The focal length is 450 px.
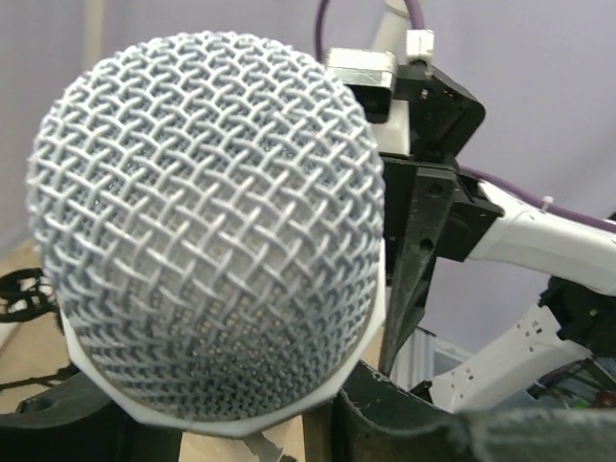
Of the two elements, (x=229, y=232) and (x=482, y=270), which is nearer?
(x=229, y=232)

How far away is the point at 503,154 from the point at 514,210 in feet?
1.270

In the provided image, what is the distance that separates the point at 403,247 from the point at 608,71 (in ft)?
1.899

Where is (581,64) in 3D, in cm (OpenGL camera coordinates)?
(38.1, 23.2, -66.4)

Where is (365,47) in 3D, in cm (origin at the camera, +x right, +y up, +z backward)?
(8.6, 28.0, -70.2)

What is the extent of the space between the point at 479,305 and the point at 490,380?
0.341 m

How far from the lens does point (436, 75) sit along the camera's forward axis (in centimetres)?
31.8

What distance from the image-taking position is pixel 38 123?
0.742 metres

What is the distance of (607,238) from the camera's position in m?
0.439

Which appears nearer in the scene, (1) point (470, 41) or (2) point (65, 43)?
(1) point (470, 41)

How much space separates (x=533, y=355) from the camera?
53.6 centimetres

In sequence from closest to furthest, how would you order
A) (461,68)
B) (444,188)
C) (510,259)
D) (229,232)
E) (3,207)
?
(229,232)
(444,188)
(510,259)
(461,68)
(3,207)

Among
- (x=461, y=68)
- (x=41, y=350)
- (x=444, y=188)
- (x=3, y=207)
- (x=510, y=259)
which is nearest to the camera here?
(x=444, y=188)

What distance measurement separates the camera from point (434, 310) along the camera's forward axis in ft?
3.032

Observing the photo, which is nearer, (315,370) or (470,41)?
(315,370)

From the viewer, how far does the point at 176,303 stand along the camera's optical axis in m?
0.052

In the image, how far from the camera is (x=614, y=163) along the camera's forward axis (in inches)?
28.40

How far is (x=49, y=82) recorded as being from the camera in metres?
0.735

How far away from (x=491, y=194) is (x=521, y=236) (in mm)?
44

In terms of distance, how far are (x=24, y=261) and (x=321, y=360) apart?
84.8 cm

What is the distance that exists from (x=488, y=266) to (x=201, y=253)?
867 mm

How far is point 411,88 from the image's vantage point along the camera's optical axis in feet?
1.009

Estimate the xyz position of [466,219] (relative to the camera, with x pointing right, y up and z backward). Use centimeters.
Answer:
(12.7, 0.9, -37.4)
